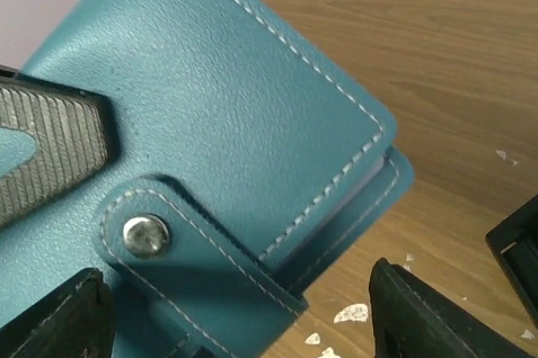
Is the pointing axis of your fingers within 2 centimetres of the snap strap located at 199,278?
Yes.
